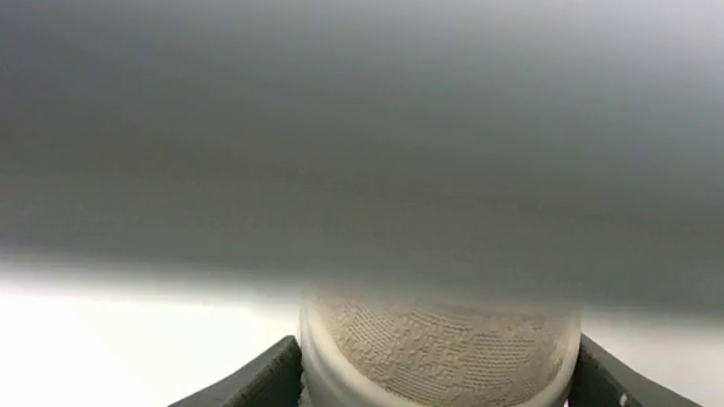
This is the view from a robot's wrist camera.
Looking at this frame, how far are the fingertips from the beige shoe at <433, 359>? Measure in cm. No need to be exact. Just the number.
5
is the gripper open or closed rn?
It's open, with the jaws apart on either side of a beige object.
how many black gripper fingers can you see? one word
Two
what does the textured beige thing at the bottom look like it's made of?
It looks like rubber, with a ridged pattern like a shoe sole.
